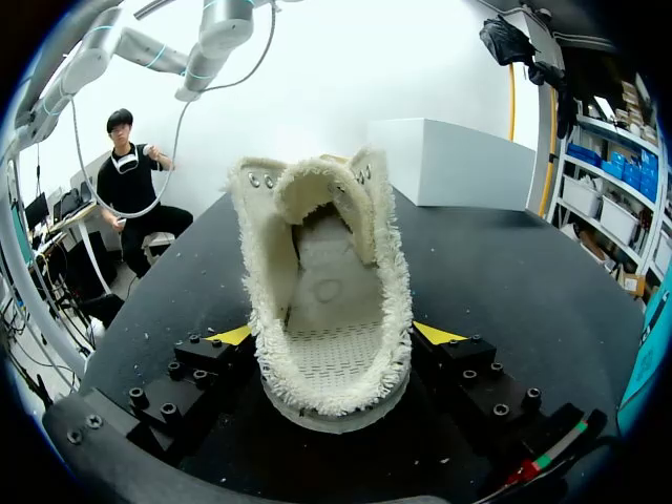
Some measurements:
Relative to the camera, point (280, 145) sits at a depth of 1.30 metres.
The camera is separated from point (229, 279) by 0.18 metres.
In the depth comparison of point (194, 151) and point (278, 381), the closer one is point (278, 381).
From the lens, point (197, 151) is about 1.23 metres away.
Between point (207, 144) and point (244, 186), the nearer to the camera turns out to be point (244, 186).
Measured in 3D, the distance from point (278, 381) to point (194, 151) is 1.69 metres.
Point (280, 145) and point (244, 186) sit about 1.38 metres from each other.
